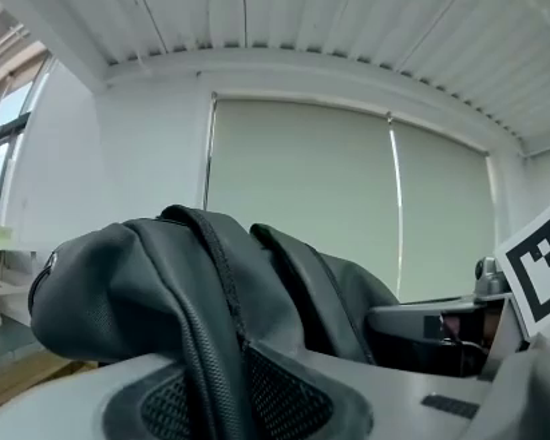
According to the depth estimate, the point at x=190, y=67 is 147 cm from the camera.
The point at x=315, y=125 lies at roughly 181 cm from the camera.
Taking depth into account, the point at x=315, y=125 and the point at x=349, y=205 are 78 cm apart.
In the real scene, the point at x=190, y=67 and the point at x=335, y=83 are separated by 130 cm, point to point.
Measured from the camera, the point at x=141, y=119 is 141 cm away.
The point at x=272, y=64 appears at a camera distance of 155 cm.
